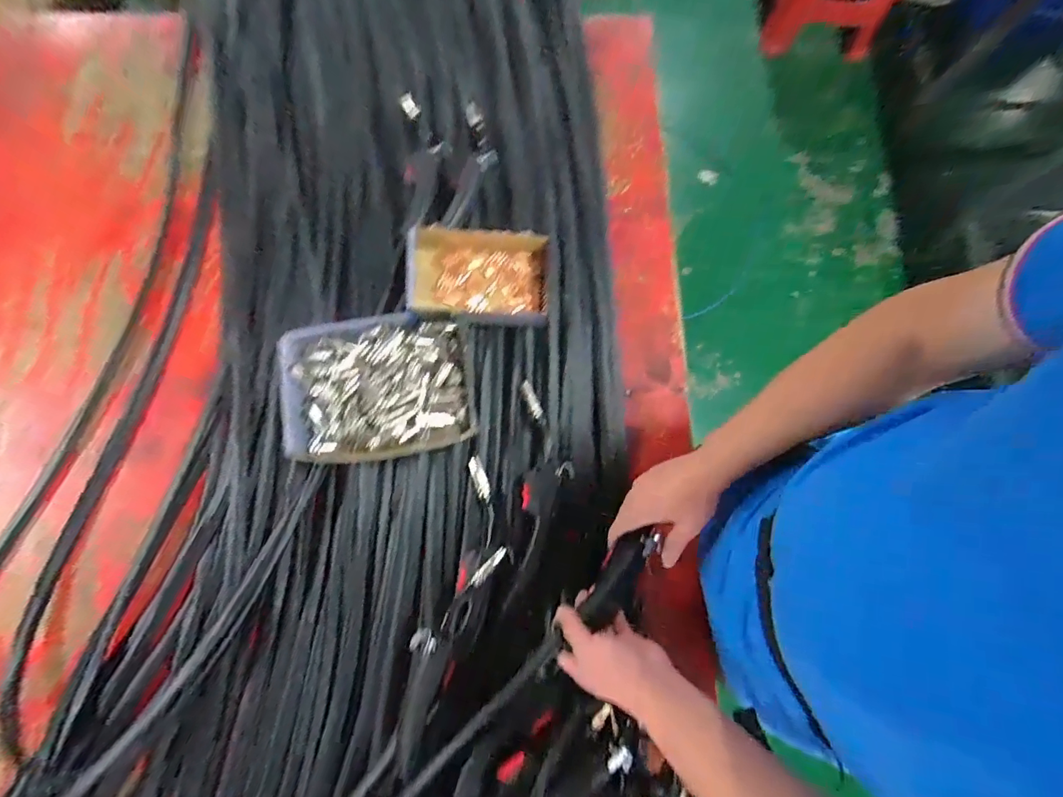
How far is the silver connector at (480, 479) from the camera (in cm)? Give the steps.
Edges: (471, 456), (487, 503)
Actual size ≈ 6.9 cm
Apparent size = √((487 − 471)² + (503 − 456)²) = 50 px
Focal length ≈ 470 px
Distance from the camera = focal length × actual size / apparent size = 470 × 6.9 / 50 = 64.9 cm
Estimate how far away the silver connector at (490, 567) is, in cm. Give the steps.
Edges: (505, 547), (470, 585)
Actual size ≈ 6.5 cm
Apparent size = √((505 − 470)² + (585 − 547)²) = 52 px
Distance from the camera = focal length × actual size / apparent size = 470 × 6.5 / 52 = 58.8 cm
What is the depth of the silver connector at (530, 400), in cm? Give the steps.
Edges: (524, 380), (539, 420)
Actual size ≈ 6.2 cm
Apparent size = √((539 − 524)² + (420 − 380)²) = 43 px
Distance from the camera = focal length × actual size / apparent size = 470 × 6.2 / 43 = 67.8 cm
